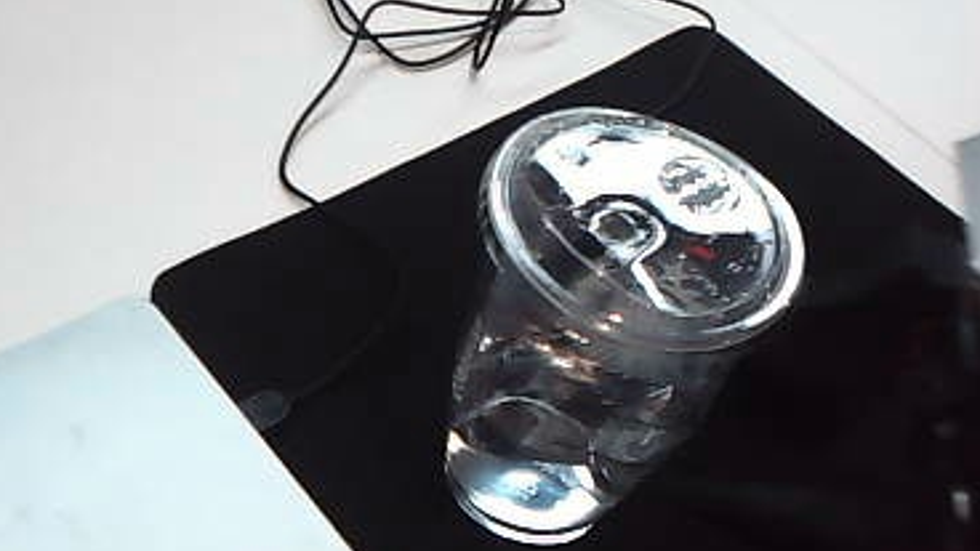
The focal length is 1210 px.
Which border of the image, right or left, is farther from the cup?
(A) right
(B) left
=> B
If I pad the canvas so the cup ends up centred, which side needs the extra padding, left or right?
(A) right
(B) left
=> A
